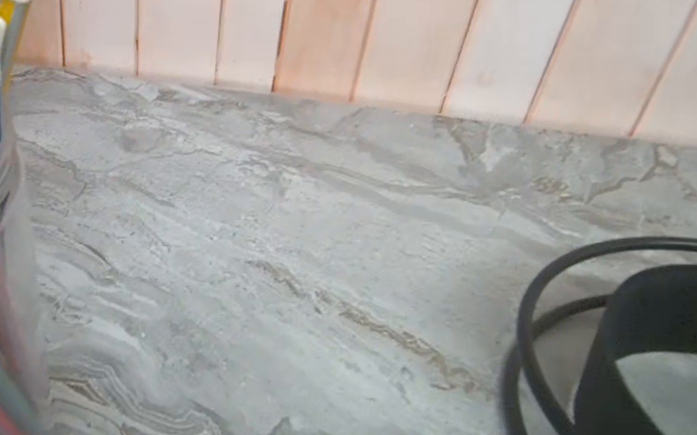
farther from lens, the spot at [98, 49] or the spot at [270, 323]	The spot at [98, 49].
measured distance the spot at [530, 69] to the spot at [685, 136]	131mm.
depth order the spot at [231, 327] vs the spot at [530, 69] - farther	The spot at [530, 69].
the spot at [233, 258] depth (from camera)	326mm.
